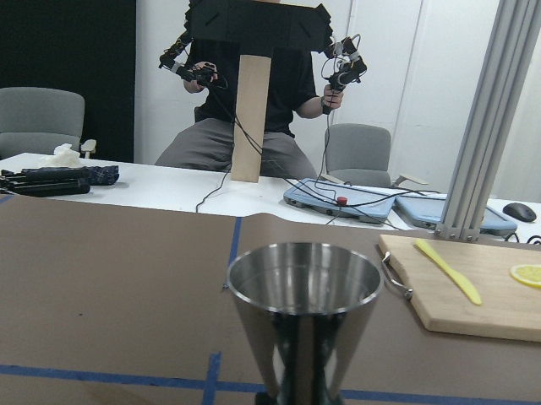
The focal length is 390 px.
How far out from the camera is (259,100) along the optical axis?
1.231m

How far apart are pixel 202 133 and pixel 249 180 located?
0.376 m

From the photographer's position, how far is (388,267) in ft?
1.861

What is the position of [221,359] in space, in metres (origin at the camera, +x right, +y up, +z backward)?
(-0.045, -0.144, -0.363)

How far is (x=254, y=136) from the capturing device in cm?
126.5

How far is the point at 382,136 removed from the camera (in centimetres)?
218.6

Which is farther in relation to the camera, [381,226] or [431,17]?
[431,17]

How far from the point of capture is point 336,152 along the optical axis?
210.3 cm

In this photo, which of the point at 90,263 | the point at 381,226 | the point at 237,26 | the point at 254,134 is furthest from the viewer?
the point at 254,134

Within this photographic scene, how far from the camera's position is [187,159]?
145.6 centimetres

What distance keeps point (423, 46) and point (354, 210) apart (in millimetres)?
1816

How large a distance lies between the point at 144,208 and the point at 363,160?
167.4 cm

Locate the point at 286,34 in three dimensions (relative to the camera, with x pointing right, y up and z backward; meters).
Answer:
(0.047, 0.504, -1.160)

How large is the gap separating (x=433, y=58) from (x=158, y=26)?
1664mm

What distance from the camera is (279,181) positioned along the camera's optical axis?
1339 millimetres

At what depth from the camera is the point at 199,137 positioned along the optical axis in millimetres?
1529

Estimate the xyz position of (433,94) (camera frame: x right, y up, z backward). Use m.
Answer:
(1.031, 0.699, -2.497)

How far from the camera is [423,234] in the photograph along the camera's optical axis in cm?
70.2

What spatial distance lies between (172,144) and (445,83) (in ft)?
6.045

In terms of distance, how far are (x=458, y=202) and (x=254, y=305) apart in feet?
1.982

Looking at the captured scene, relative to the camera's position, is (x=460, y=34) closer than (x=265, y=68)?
No

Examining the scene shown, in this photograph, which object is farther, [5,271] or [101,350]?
[5,271]

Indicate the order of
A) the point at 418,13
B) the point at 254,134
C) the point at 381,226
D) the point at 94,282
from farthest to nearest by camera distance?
the point at 418,13 > the point at 254,134 > the point at 381,226 > the point at 94,282
